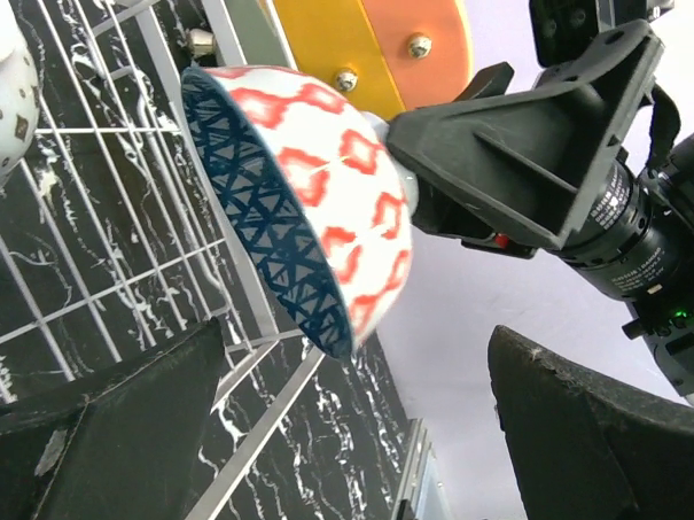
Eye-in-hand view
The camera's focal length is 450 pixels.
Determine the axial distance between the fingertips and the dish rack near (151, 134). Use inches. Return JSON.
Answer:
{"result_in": 9.1}
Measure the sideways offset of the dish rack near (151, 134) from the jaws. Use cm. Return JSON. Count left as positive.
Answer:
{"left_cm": 16.3}
